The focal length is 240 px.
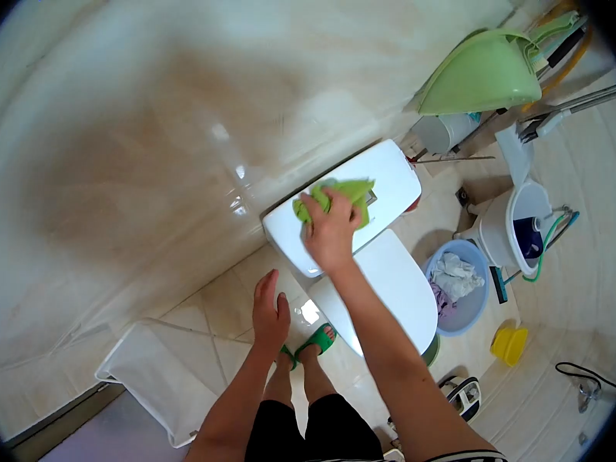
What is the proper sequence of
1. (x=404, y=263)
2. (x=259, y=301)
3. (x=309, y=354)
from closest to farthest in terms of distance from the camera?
1. (x=259, y=301)
2. (x=404, y=263)
3. (x=309, y=354)

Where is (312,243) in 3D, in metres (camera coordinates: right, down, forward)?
(0.008, 0.021, 0.398)

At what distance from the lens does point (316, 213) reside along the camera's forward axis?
1.310 ft

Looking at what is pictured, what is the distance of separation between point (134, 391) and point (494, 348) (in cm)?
221.3

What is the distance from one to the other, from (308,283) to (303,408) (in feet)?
1.487

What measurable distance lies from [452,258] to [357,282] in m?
1.047

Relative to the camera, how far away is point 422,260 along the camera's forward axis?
119.3 cm

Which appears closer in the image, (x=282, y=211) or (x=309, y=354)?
(x=282, y=211)

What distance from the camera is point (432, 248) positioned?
3.962 ft

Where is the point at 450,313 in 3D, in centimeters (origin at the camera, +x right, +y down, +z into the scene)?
(80.2, 45.8, 109.3)

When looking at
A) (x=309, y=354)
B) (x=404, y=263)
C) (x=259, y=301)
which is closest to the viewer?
(x=259, y=301)

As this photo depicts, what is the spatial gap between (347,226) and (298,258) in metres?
0.109

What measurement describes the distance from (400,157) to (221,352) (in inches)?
41.62

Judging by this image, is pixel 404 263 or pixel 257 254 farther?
pixel 257 254

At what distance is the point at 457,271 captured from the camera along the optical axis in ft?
3.416

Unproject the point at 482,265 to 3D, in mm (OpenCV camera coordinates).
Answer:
(992, 190, 1068)

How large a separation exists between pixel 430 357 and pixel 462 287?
488mm

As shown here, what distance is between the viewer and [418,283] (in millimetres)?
697

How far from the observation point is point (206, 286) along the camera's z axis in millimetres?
992

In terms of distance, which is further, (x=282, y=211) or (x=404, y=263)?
(x=404, y=263)

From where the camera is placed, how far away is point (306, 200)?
0.417 meters

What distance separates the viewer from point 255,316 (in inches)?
15.35

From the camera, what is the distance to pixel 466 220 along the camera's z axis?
1.297 metres
